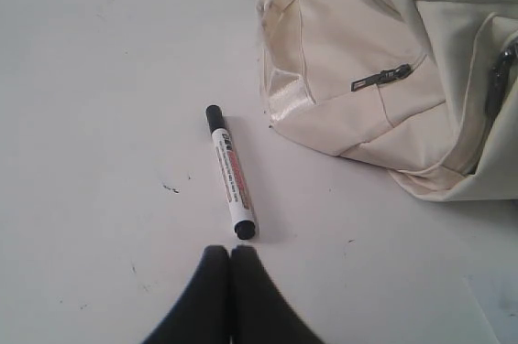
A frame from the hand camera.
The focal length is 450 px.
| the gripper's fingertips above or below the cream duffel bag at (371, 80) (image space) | Below |
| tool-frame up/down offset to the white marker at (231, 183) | Down: 2.4 inches |
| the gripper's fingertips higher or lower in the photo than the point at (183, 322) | Higher |
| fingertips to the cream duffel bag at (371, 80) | Right: 4.3 inches, up: 0.3 inches, forward: 9.3 inches |
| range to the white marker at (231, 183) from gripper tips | 8.2 inches |
